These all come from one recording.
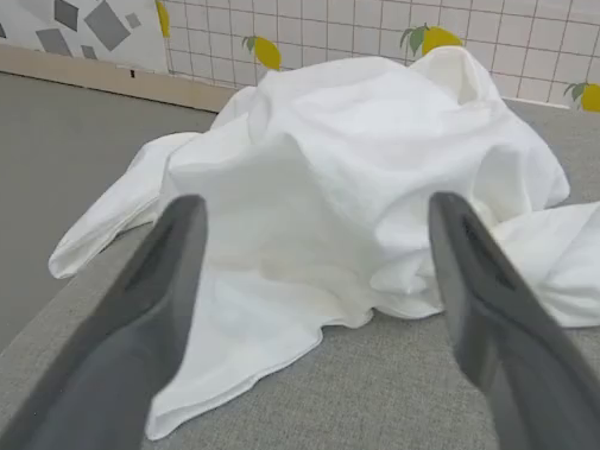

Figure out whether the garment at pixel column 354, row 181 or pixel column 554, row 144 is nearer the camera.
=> The garment at pixel column 354, row 181
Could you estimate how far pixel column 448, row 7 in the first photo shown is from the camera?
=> 94.9 cm
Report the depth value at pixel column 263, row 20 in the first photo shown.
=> 108.5 cm
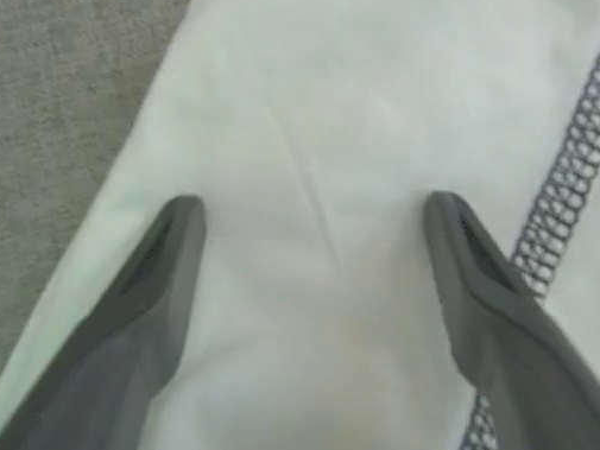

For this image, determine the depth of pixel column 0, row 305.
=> 11.0 cm
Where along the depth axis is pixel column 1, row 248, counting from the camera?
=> 10.9 cm
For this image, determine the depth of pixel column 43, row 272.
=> 11.0 cm
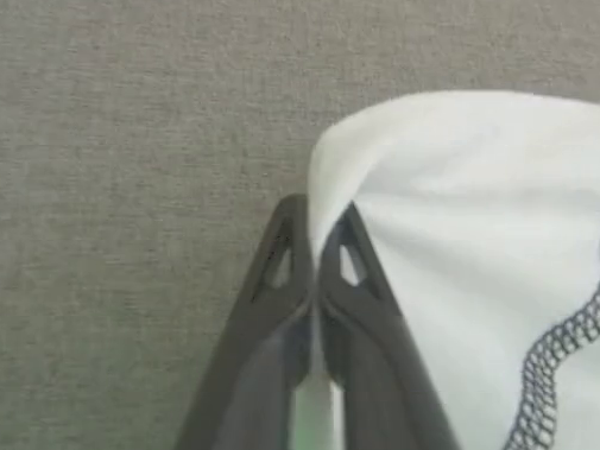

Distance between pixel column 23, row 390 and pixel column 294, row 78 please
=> 11.8 cm
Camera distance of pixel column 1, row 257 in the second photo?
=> 11.0 cm
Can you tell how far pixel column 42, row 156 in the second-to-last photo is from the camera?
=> 10.8 cm
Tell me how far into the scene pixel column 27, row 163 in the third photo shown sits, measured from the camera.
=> 16.5 cm
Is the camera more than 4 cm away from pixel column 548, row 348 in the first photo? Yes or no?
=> Yes
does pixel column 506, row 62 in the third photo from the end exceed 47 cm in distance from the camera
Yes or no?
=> Yes
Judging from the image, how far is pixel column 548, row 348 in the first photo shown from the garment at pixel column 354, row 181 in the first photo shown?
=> 15.4 cm
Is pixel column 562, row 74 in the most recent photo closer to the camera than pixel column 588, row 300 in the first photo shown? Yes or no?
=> Yes
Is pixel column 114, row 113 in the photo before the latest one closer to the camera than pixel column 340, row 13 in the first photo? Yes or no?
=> Yes
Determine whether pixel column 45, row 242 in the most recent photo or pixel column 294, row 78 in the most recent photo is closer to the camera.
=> Pixel column 45, row 242 in the most recent photo
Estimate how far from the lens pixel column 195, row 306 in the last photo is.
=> 15.6 cm
